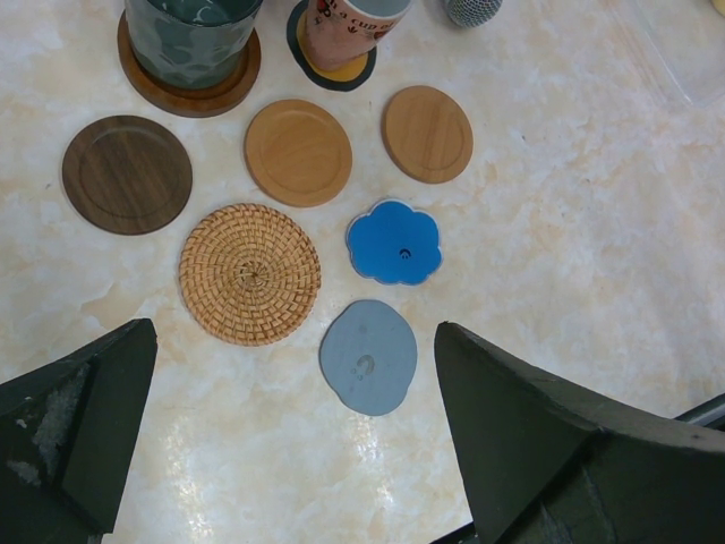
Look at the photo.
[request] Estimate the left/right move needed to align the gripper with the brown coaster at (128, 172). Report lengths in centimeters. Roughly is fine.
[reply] It comes to 12 centimeters to the left.
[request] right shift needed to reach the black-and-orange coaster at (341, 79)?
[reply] Yes
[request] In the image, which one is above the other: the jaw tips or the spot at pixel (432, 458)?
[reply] The jaw tips appear above the spot at pixel (432, 458) in the image.
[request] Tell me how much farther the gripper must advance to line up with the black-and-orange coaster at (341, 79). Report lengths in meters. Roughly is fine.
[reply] Approximately 0.32 meters.
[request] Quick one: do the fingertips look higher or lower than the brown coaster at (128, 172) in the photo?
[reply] The fingertips are lower in the photo.
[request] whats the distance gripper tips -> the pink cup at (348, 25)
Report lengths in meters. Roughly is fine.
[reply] Around 0.28 meters, I'd say.
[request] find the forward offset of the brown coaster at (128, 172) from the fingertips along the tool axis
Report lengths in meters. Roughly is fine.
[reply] Estimated 0.20 meters.
